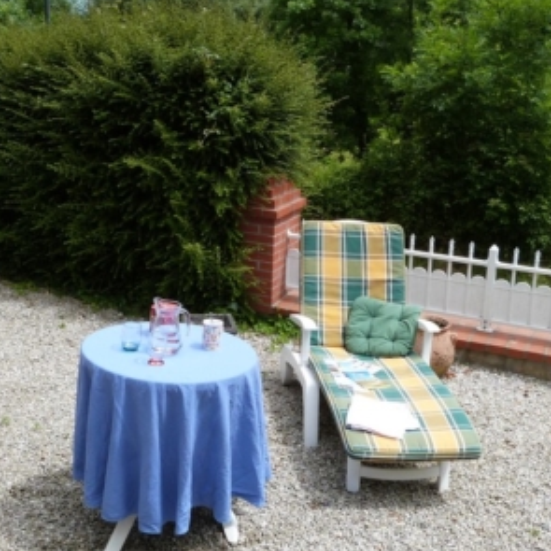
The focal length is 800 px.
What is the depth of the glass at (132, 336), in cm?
387.9
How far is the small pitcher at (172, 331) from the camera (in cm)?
386.7
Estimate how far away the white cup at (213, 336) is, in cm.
384.4
